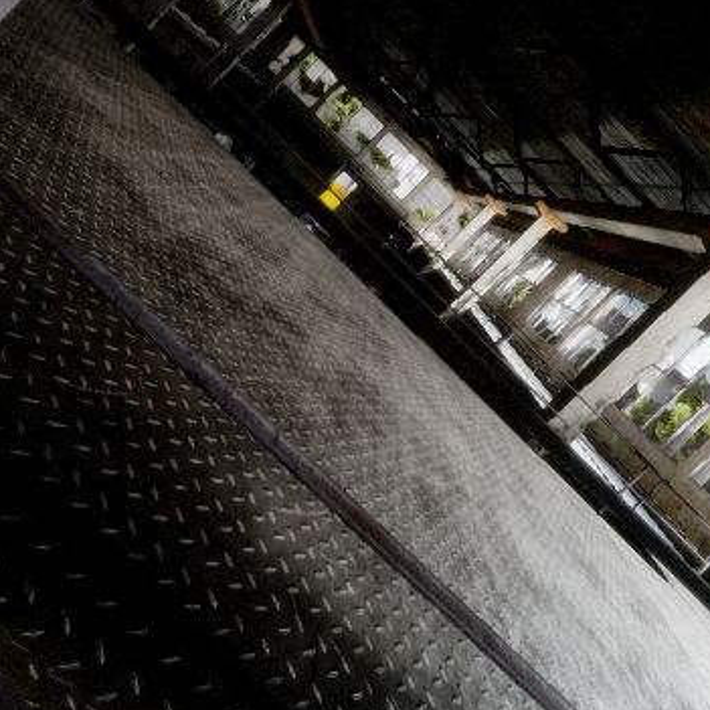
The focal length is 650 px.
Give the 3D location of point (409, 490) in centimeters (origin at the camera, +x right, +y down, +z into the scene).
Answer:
(21, 49, 257)

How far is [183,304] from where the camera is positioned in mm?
2159

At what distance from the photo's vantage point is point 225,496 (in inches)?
60.6

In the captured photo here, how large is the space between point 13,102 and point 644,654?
3.87 meters

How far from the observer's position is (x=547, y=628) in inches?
104

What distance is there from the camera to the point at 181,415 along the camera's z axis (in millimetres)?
1639

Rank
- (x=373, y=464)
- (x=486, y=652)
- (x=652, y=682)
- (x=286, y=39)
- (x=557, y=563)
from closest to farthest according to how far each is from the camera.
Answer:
(x=486, y=652)
(x=373, y=464)
(x=652, y=682)
(x=557, y=563)
(x=286, y=39)

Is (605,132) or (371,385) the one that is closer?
(371,385)

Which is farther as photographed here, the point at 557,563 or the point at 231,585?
the point at 557,563

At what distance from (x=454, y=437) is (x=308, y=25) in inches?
1226

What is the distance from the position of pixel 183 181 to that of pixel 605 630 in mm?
3088

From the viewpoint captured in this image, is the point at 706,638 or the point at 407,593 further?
the point at 706,638

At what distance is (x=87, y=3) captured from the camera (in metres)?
19.9

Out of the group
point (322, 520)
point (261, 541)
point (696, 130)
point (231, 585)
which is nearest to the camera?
point (231, 585)

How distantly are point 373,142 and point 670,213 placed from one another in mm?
30298

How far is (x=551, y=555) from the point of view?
11.8 feet

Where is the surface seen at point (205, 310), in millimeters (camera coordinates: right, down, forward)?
(-518, -169, 2276)

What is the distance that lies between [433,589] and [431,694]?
2.74 ft

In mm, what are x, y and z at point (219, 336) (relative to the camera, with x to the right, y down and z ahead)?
(-450, -76, 2201)

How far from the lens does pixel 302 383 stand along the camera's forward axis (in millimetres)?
2509

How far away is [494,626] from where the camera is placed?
2.23m

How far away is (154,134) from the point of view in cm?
372

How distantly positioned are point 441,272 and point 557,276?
5.39 m
